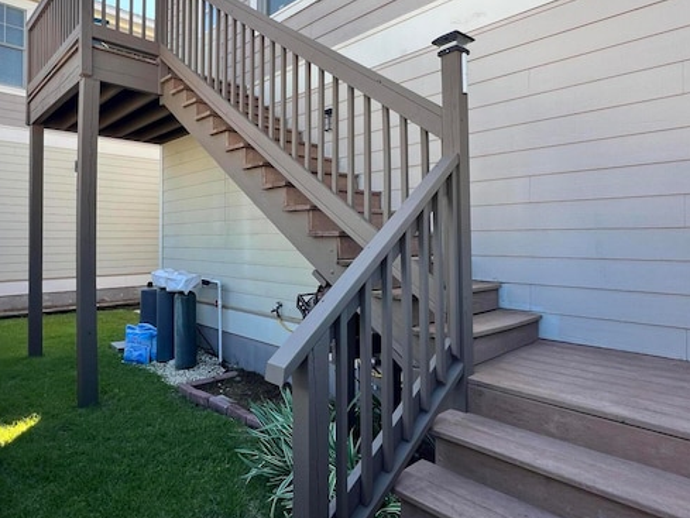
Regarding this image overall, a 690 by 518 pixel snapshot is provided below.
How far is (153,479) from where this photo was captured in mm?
2692

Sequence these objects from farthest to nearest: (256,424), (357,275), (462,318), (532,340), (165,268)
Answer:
(165,268), (256,424), (532,340), (462,318), (357,275)

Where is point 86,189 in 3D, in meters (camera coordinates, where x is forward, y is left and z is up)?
(3.73, 2.18, 0.58)

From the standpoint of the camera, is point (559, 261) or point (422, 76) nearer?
point (559, 261)

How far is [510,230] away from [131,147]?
917 centimetres

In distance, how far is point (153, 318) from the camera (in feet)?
18.7

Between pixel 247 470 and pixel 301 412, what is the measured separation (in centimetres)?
171

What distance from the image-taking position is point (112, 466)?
2.82m

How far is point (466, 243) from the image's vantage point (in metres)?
2.11

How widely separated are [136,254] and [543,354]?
9249 mm

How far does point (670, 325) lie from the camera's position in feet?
8.01

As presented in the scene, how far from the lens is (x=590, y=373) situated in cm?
218

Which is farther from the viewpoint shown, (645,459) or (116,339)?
(116,339)

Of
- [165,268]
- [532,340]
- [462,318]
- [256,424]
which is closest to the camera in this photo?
[462,318]

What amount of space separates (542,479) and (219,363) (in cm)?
432

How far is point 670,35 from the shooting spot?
2381 mm

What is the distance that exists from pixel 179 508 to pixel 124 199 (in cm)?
869

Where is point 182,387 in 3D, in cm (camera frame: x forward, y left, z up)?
(422, 150, -117)

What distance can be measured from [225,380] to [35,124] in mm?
3863

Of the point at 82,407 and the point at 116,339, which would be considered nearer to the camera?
the point at 82,407

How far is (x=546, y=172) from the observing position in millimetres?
2817

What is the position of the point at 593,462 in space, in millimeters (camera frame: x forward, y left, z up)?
(1652, -830, -679)

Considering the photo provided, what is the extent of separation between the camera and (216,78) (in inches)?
136
